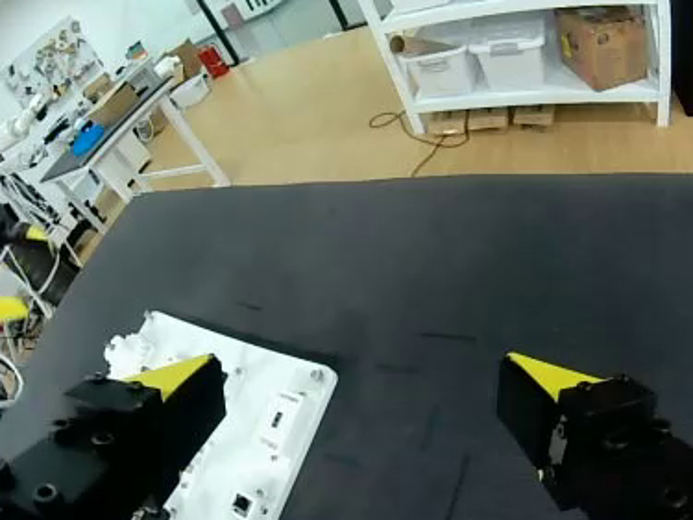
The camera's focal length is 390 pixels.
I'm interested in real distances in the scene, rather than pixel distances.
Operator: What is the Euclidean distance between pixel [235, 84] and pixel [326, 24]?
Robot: Going straight from pixel [235, 84] to pixel [326, 24] covers 3.3 feet.
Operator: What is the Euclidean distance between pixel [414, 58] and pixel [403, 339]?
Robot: Going straight from pixel [414, 58] to pixel [403, 339] covers 4.5 feet.
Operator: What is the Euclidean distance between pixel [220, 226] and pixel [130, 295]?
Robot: Going straight from pixel [220, 226] to pixel [130, 295] covers 0.6 feet.
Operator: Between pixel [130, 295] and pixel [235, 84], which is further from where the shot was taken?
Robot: Of pixel [235, 84] and pixel [130, 295], the more distant from the viewpoint is pixel [235, 84].
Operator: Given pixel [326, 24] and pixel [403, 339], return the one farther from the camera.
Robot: Of pixel [326, 24] and pixel [403, 339], the camera is farther from pixel [326, 24].
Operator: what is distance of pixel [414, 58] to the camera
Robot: Pixel [414, 58] is at a depth of 4.5 feet.
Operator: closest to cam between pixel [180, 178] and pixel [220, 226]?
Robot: Between pixel [180, 178] and pixel [220, 226], the one more in the foreground is pixel [220, 226].
